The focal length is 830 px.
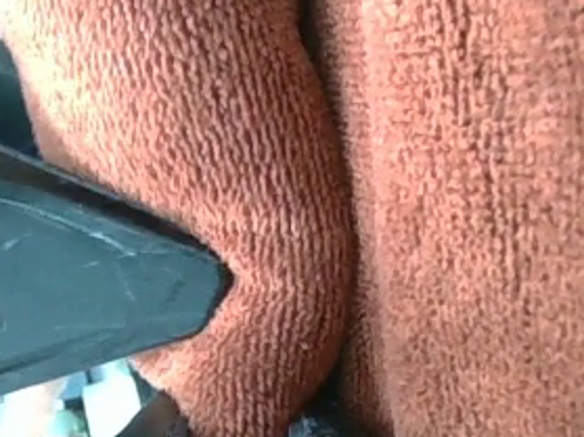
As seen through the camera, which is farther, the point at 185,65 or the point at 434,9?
the point at 185,65

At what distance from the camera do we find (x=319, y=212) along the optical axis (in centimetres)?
10.9

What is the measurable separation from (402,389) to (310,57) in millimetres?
47

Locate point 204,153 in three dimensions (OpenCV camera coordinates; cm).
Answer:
(-1.1, -0.8, 10.7)

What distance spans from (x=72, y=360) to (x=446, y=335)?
5.8 cm

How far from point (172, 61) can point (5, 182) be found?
2.9 centimetres

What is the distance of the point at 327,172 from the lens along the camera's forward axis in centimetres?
11.0

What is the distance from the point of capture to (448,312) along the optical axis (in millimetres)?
88

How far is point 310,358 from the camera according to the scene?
0.376 ft

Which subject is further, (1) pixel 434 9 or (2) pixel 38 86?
(2) pixel 38 86

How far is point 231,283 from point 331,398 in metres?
0.02

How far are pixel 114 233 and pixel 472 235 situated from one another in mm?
52

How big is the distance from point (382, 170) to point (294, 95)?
20 mm

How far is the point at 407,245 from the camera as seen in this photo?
92 millimetres

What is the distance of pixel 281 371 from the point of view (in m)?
0.11

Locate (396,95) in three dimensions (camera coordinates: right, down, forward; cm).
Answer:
(1.1, -1.3, 8.7)

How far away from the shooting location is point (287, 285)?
11.0 centimetres

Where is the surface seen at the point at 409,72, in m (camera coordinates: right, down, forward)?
(0.012, -0.015, 0.084)

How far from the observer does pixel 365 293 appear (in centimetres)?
11.2

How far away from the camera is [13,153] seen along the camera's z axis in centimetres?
11.9
